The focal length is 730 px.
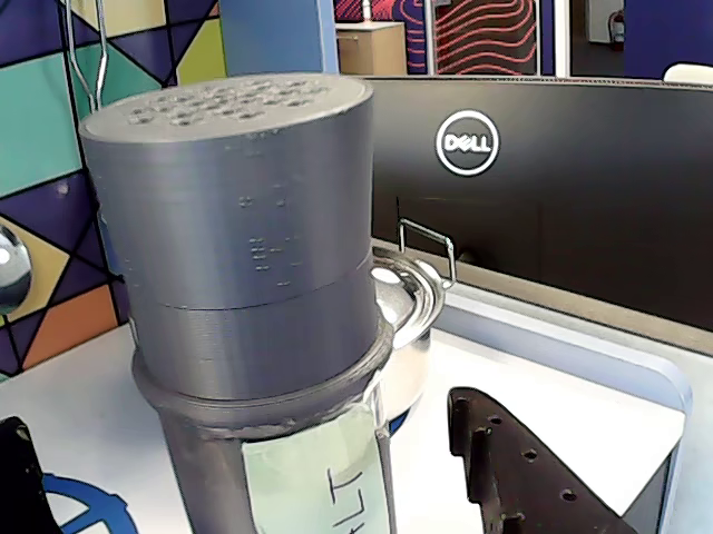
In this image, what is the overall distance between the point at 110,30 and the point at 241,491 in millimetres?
235

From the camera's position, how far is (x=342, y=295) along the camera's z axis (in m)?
0.112

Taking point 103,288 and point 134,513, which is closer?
point 134,513

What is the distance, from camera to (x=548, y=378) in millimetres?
262

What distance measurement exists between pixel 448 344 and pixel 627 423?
7.9cm

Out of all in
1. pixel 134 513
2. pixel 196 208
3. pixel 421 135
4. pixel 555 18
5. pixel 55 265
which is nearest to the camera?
pixel 196 208

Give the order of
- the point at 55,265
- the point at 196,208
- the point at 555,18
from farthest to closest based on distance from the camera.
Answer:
the point at 555,18 > the point at 55,265 > the point at 196,208

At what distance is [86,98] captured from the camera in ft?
0.963

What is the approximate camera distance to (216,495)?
0.119m

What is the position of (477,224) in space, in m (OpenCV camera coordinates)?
(0.081, -0.034, 0.617)

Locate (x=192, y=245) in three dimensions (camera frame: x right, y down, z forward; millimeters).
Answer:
(-26, -3, 99)

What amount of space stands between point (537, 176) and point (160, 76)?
337mm

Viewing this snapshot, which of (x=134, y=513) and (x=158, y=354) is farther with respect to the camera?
(x=134, y=513)

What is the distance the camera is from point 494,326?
279mm

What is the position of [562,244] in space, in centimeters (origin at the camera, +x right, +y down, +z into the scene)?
(14.3, -1.6, 57.6)

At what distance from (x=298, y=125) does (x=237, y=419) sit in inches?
1.78

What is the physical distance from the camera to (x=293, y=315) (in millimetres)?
107

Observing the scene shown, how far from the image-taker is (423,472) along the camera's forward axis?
22.8 centimetres

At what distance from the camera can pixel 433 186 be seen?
0.631 meters

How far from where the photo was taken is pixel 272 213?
0.324 ft

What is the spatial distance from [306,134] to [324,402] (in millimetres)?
42

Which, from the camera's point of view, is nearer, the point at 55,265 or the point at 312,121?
the point at 312,121

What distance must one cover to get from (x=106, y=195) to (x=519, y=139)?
0.498 meters
